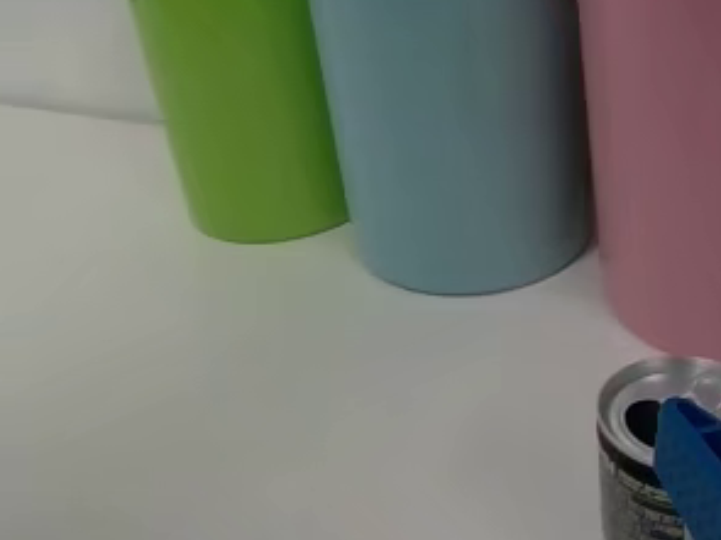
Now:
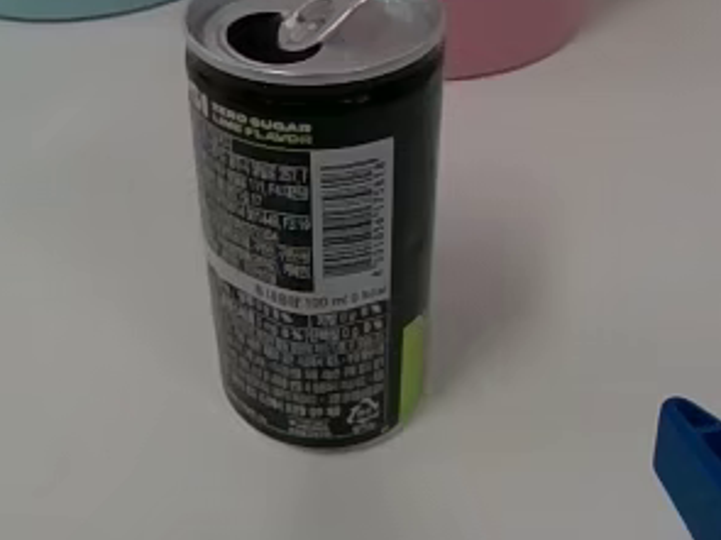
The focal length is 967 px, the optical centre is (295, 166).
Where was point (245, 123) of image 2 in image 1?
[640, 486]
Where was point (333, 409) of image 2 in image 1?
out of view
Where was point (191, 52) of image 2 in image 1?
[603, 433]
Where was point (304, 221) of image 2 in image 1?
out of view
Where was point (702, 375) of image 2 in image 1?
out of view
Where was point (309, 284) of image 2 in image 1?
out of view
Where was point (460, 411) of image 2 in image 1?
out of view
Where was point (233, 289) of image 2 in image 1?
out of view
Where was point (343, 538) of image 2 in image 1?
out of view
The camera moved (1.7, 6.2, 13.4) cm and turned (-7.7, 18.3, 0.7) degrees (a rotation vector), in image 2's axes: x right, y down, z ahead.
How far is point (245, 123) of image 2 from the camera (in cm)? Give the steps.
Match in image 1: (640, 486)
Lens distortion: small
Corrected for the turn = (640, 486) rotated by (7.7, -18.3, -0.7) degrees = (314, 330)
Shift in y = 330 - 123 = 207 px
Pixels from centre = 330 - 166 = 164 px
Depth = (focal length · move down - pixels from centre · move ahead) / shift = (967 · 6.2 - 164 · 13.4) / 207 = (5995.4 - 2197.6) / 207 = 3797.8 / 207 = 18.3 cm
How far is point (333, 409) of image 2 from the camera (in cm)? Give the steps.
Match in image 1: out of view, so can't triangulate
Depth by eye ≈ 22.0 cm
